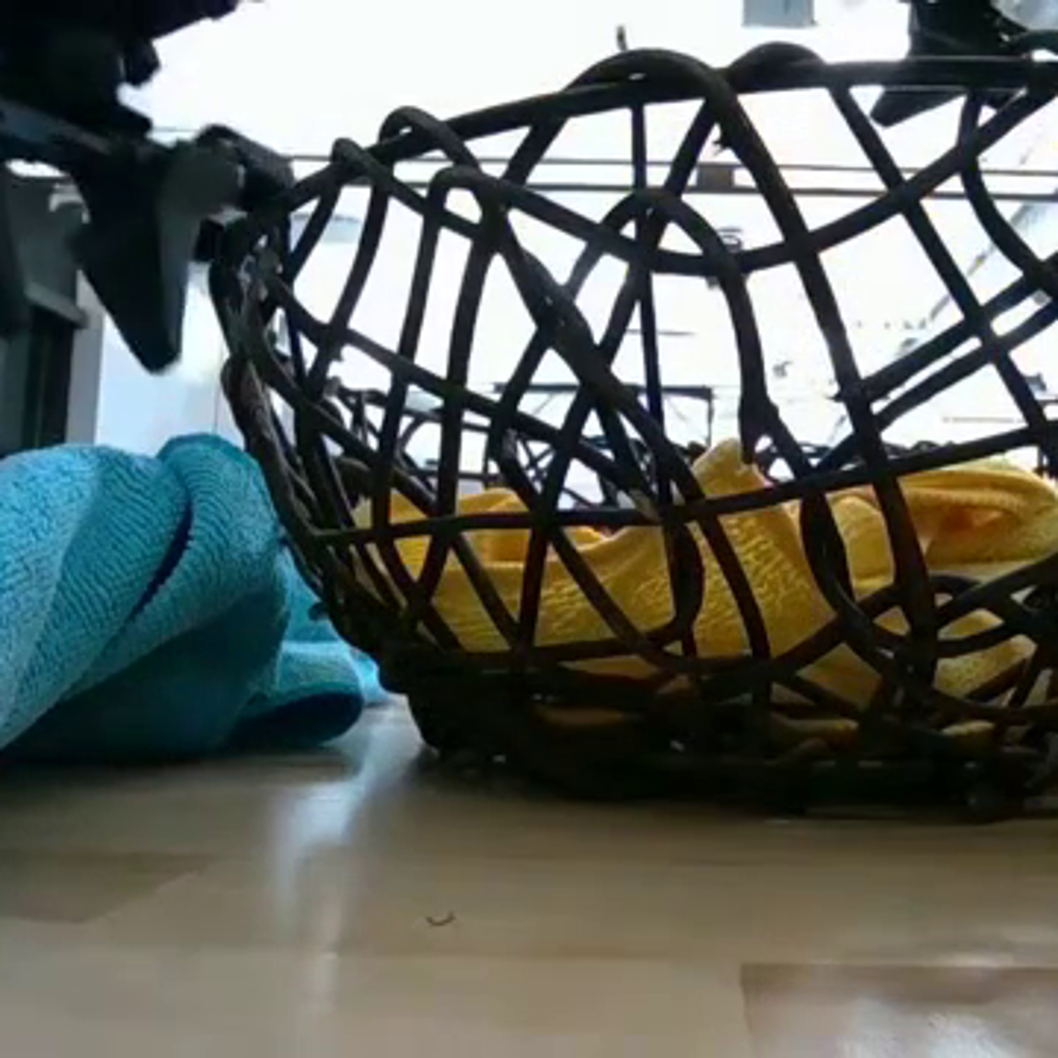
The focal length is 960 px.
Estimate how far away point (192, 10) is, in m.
0.291
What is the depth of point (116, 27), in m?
0.300
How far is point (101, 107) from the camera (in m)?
0.300
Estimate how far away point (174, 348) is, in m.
0.291
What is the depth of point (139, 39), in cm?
30.2
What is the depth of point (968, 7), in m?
0.430
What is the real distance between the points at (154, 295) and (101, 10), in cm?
8.5
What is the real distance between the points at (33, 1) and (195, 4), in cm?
4.2
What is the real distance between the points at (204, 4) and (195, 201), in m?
0.058
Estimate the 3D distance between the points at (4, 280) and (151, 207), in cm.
6.7
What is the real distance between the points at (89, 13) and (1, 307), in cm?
10.5
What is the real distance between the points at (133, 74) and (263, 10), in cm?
4.6
